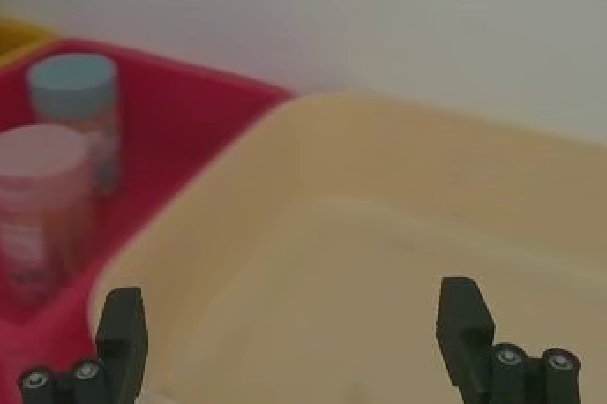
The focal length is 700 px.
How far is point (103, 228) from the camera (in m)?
0.404
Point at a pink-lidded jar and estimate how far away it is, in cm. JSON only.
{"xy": [36, 166], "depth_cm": 31.2}
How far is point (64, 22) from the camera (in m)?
0.489
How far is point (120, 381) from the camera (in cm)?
14.8
